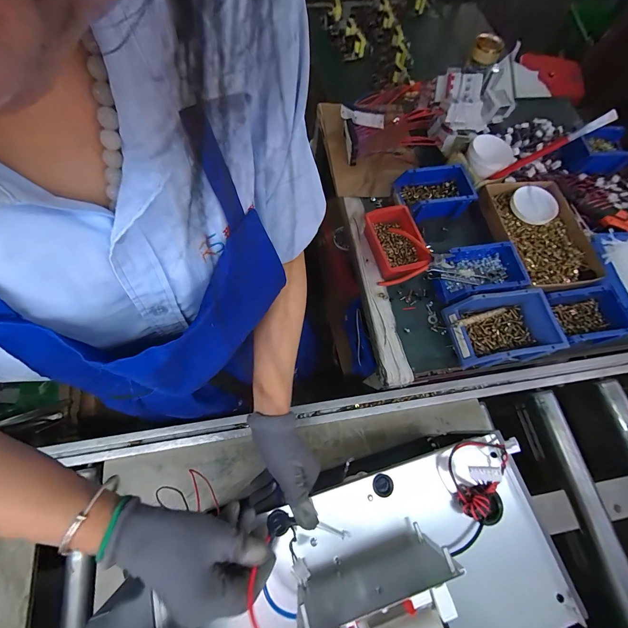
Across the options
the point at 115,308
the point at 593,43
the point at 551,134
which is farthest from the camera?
the point at 593,43

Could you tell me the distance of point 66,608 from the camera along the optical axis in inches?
17.91

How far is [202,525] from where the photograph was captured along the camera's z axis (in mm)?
270

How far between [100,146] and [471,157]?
30.23 inches

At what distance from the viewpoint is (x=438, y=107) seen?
0.758m

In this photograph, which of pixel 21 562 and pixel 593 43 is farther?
pixel 593 43

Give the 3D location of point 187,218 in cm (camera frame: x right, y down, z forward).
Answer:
(-9.1, -6.8, 21.6)

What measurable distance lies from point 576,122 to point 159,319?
3.706ft

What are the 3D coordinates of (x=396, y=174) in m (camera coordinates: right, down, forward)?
(0.240, -0.408, 0.895)

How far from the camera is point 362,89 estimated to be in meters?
1.011

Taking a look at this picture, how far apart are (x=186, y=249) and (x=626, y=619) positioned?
34.69 inches

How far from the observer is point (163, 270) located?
22.4cm

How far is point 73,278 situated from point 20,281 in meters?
0.026

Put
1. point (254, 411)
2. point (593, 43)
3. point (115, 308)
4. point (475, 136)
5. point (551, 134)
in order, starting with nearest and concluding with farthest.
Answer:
point (115, 308), point (254, 411), point (475, 136), point (551, 134), point (593, 43)

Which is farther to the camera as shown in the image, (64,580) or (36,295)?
(64,580)

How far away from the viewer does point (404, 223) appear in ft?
2.159

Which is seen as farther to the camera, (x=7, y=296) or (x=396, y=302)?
(x=396, y=302)

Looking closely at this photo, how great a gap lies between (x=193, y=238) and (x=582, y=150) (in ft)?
3.351

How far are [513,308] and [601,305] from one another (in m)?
0.168

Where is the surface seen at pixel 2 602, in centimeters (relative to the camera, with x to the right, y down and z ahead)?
(-47.1, 43.6, 44.1)

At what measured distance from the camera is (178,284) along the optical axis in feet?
0.782

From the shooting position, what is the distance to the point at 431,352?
60.0 cm

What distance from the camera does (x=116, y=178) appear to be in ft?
0.579
